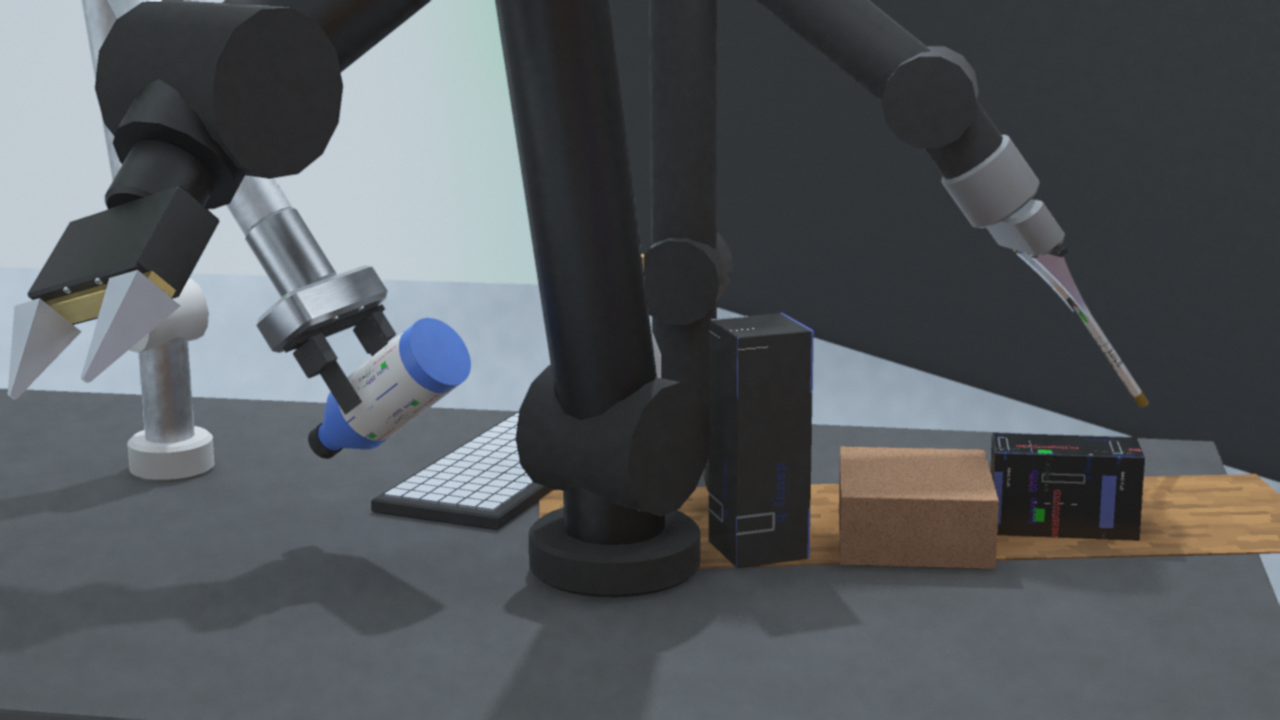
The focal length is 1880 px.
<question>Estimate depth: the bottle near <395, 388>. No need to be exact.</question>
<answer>1.5 meters</answer>
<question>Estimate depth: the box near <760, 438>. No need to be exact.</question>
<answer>1.5 meters</answer>
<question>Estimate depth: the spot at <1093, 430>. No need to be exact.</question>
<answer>4.8 meters</answer>
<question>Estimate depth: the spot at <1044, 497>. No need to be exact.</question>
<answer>1.6 meters</answer>
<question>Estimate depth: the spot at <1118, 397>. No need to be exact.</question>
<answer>4.8 meters</answer>
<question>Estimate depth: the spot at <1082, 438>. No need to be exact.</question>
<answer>1.7 meters</answer>
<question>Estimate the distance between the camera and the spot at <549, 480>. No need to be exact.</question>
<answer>1.5 meters</answer>
